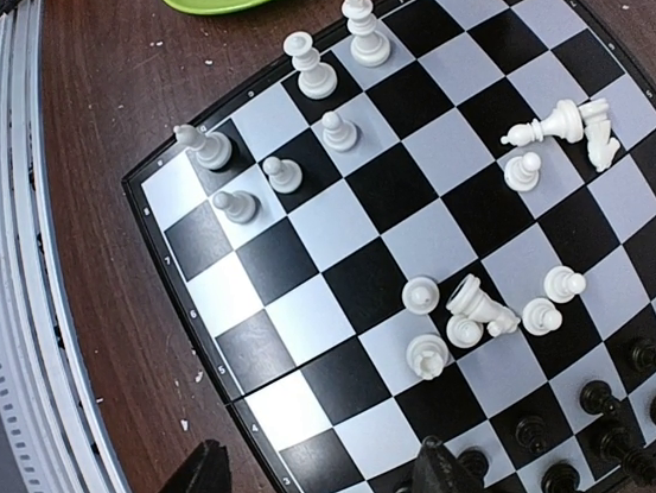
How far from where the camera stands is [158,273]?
0.667 ft

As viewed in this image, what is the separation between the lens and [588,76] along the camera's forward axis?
16.1 cm

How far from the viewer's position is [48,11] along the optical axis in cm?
28.3

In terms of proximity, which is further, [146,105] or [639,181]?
[146,105]

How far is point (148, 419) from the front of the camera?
21.3 centimetres

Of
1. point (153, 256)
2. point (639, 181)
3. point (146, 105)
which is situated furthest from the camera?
point (146, 105)

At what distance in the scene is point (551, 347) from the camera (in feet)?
0.509

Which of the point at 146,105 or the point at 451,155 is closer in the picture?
the point at 451,155

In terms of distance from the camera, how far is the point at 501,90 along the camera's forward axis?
0.558 feet

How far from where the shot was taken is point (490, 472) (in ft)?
0.507

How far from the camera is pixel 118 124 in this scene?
239mm

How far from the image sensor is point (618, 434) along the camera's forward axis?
136 mm

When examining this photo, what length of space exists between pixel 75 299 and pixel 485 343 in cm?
24.9

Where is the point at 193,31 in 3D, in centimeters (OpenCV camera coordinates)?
(-8.9, -14.4, 23.3)

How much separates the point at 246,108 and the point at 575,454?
23.6 cm

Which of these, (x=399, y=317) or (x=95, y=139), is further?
(x=95, y=139)

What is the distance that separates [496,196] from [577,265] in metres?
0.049

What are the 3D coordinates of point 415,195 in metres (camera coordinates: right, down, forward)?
(0.039, -0.022, 0.175)

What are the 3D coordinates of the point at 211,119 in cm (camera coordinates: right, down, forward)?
(-6.2, -6.8, 20.2)

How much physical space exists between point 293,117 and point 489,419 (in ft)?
0.555

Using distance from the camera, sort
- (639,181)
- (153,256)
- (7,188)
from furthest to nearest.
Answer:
1. (7,188)
2. (153,256)
3. (639,181)

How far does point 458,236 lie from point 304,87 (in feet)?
0.329

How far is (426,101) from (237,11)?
5.63 inches
